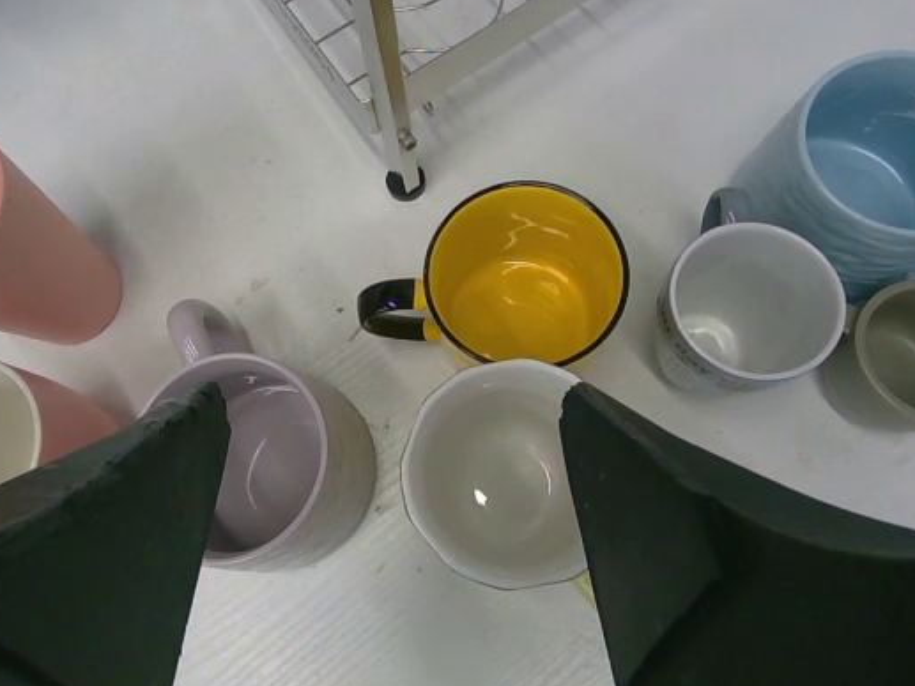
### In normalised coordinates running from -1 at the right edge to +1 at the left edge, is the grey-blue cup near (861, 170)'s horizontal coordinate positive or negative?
Negative

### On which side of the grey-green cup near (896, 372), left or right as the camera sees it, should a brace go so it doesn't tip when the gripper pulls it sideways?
Left

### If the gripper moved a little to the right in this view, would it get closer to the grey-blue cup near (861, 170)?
Yes

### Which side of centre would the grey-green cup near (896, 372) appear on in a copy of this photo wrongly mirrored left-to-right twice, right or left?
Right

